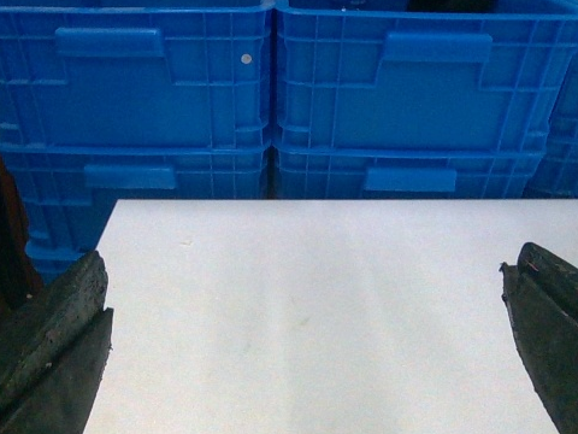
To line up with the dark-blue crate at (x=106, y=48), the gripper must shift left.
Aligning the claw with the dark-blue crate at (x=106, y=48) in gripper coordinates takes 16.2 cm to the left and 7.5 cm down.
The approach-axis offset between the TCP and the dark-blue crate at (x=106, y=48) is 38.2 cm.
